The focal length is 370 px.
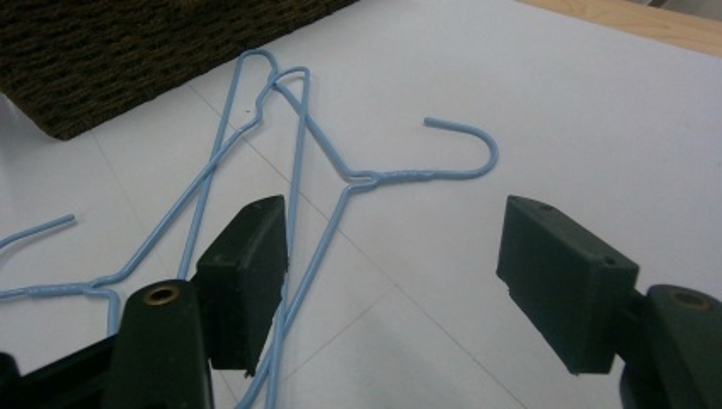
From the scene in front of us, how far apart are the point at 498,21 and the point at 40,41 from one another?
1.230 ft

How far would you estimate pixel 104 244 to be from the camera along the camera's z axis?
235mm

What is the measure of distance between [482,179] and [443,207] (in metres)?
0.03

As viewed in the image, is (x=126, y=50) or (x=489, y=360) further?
(x=126, y=50)

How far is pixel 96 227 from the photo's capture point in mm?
246

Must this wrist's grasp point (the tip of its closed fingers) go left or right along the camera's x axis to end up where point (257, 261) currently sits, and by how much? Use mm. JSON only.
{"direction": "left", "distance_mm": 30}

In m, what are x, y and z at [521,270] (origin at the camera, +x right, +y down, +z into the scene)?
(0.040, 0.016, 0.091)

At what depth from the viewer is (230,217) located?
23.6 cm

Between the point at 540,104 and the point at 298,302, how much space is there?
0.708 ft

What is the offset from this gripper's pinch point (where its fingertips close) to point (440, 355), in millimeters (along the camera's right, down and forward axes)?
(27, 62, 55)

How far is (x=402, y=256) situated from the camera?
0.664 ft

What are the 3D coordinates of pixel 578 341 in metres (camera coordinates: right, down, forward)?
(0.043, 0.027, 0.073)

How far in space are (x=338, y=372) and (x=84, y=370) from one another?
12.4 cm

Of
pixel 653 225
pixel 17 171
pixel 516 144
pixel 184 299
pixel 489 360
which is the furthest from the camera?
pixel 17 171

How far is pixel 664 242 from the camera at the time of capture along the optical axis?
18.7 centimetres

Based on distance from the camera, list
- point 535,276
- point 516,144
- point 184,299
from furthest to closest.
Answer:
point 516,144, point 535,276, point 184,299

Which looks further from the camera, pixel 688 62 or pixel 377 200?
pixel 688 62

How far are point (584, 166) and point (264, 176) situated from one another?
0.676 ft

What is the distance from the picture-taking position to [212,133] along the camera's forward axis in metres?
0.29

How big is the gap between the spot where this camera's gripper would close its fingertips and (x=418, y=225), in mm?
104

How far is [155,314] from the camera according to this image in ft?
0.20

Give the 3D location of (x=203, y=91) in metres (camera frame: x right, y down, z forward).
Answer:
(-0.142, -0.102, 0.335)

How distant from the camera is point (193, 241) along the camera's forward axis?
227 mm

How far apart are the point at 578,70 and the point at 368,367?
0.27 m

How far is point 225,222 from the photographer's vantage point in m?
0.23

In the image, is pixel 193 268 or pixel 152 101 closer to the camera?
pixel 193 268

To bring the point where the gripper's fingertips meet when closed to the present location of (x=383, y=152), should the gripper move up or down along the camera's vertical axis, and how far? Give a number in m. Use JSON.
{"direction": "up", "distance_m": 0.042}
